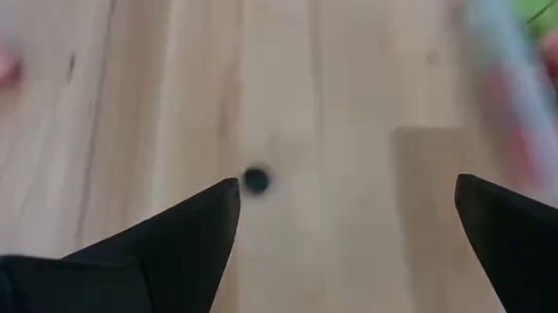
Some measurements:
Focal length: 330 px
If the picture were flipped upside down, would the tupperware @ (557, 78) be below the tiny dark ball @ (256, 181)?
yes

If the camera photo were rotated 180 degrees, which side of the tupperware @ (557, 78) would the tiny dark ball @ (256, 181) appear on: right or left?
right

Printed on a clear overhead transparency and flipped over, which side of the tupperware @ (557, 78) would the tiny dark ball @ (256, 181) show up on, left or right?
right

